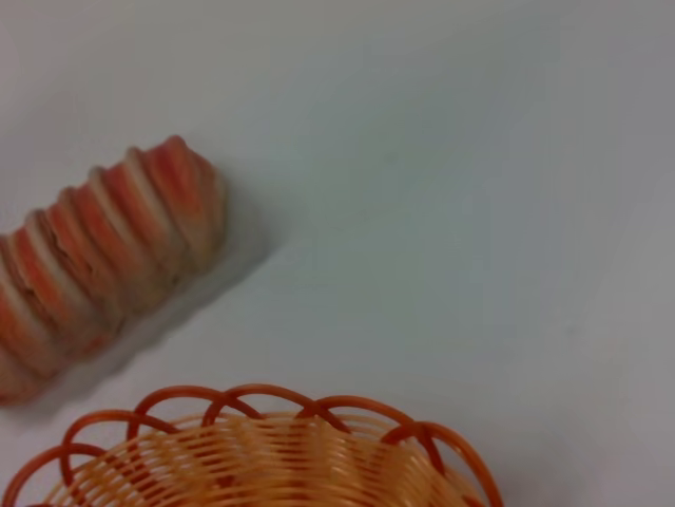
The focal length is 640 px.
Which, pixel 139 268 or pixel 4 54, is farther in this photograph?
pixel 4 54

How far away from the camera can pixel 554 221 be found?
25.0cm

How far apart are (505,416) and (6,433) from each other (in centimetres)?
20.2

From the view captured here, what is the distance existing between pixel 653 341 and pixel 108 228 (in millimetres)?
207

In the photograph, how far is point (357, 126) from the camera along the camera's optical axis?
29.2cm

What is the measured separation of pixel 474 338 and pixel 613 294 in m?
0.052

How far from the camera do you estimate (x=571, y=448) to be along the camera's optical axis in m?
0.214

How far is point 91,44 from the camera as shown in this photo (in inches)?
14.00

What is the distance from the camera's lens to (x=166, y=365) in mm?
264

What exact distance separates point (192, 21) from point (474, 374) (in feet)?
0.788

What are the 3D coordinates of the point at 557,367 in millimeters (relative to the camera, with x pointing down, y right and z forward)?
(39, 75, 226)

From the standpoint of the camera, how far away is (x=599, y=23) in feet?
0.938

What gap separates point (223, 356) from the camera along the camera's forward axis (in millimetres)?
259

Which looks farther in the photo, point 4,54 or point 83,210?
point 4,54

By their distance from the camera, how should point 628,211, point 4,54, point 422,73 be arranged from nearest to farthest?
1. point 628,211
2. point 422,73
3. point 4,54

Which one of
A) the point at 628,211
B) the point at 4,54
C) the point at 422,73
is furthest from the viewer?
the point at 4,54

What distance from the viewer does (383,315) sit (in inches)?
9.85

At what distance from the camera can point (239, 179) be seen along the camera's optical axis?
295mm

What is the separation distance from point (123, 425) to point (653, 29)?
0.277 m

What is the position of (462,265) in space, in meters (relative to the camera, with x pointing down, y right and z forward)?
(0.004, 0.046, 0.251)

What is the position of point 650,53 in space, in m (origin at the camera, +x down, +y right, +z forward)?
(-0.085, 0.130, 0.273)

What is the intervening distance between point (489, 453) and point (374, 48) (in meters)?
0.193
